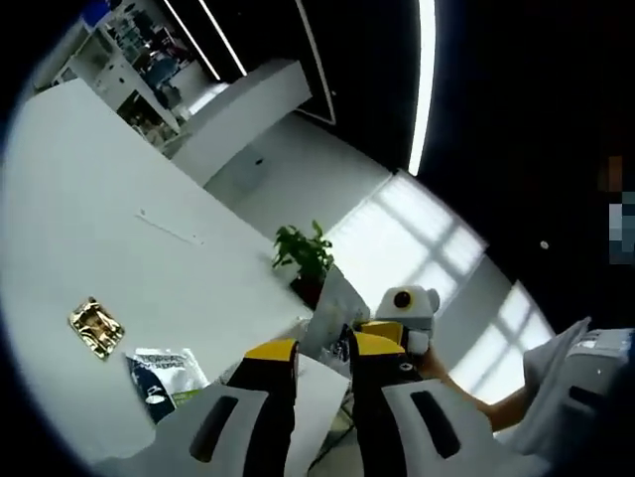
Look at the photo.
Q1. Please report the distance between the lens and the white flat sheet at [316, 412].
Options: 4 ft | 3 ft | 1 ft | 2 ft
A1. 1 ft

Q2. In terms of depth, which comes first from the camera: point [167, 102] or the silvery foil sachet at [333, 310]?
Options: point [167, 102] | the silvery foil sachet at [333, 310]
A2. the silvery foil sachet at [333, 310]

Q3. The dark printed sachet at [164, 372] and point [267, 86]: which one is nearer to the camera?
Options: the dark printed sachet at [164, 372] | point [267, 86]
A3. the dark printed sachet at [164, 372]

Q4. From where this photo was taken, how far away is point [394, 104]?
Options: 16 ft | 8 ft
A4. 8 ft

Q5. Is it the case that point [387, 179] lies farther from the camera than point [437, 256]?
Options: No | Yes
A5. Yes

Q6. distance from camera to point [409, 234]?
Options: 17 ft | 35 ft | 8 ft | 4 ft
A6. 8 ft

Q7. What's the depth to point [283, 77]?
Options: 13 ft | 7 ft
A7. 7 ft

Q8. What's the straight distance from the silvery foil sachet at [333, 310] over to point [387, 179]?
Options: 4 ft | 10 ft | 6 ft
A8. 10 ft

